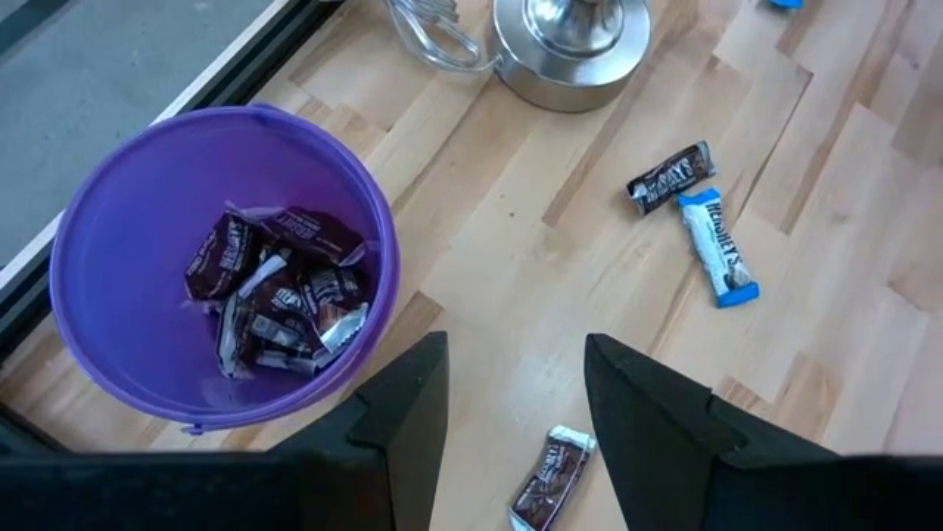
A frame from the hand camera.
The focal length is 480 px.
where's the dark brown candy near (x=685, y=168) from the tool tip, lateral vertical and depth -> I'd say 152 mm to the right, 3 mm up and 277 mm forward.
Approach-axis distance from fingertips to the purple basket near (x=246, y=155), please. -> 166 mm in the pointing direction.
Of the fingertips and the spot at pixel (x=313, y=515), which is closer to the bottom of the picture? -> The spot at pixel (x=313, y=515) is nearer the bottom of the picture than the fingertips.
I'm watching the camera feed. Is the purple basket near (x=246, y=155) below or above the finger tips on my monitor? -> In the image, the purple basket near (x=246, y=155) is above the finger tips.
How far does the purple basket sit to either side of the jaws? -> For the purple basket: 135 mm to the left.
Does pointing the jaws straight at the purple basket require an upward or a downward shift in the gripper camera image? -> Head up to aim at the purple basket.
